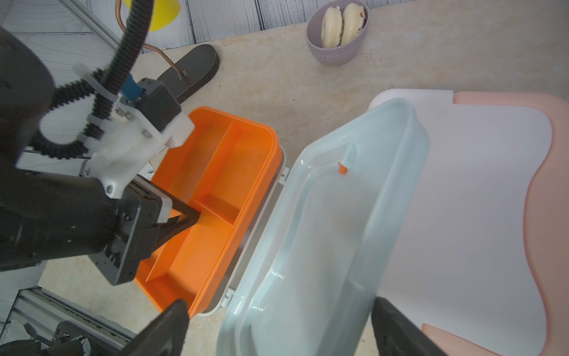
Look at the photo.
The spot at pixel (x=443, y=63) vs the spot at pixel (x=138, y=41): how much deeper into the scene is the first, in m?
The spot at pixel (x=443, y=63) sits 0.224 m further back.
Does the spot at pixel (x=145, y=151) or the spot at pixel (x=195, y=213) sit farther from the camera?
The spot at pixel (x=195, y=213) is further away.
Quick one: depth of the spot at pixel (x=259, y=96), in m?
The depth is 0.456 m.
